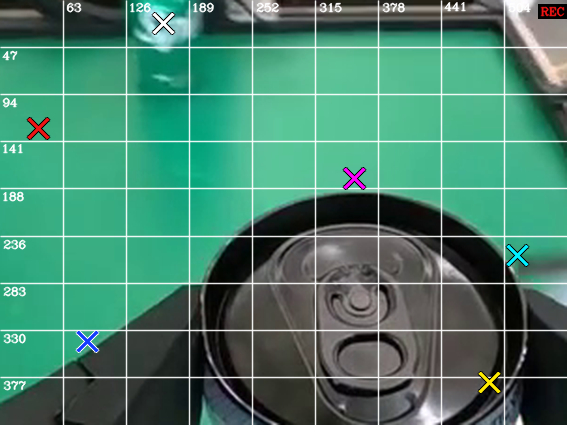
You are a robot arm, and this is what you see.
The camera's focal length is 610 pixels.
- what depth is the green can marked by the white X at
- Approximately 538 millimetres.
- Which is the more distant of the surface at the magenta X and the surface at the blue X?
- It would be the surface at the magenta X.
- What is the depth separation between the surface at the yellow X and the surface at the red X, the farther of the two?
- The surface at the red X is 485 millimetres farther back.
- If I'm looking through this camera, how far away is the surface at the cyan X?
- 541 millimetres or so.
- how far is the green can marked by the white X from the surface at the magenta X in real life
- Roughly 225 millimetres in a straight line.
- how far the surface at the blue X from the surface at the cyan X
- About 374 millimetres.
